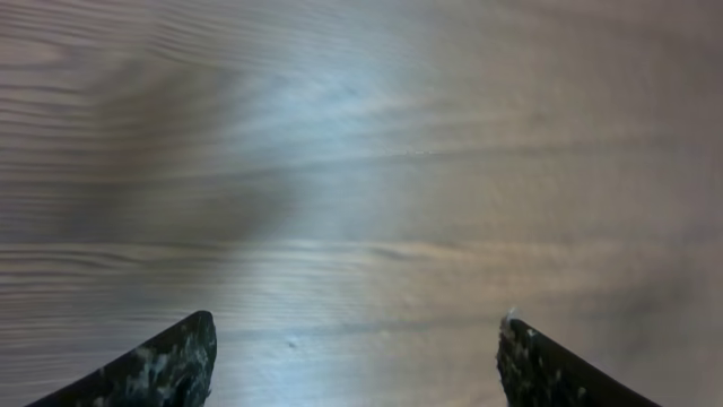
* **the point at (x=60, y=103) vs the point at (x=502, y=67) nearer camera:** The point at (x=60, y=103)
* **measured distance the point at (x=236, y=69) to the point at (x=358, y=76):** 0.088 m
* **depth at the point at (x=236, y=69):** 0.251 m
